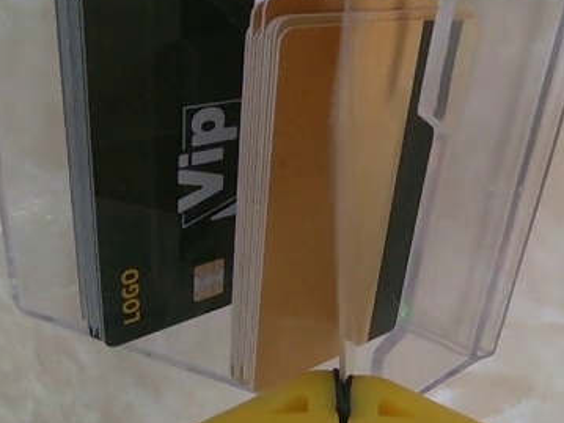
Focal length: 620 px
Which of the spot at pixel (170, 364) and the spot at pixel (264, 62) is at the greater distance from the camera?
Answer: the spot at pixel (170, 364)
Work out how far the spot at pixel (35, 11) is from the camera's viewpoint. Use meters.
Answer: approx. 0.223 m
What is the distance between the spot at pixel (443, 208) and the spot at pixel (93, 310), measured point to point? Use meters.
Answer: approx. 0.090 m
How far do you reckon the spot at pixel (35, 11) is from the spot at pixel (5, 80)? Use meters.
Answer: approx. 0.038 m
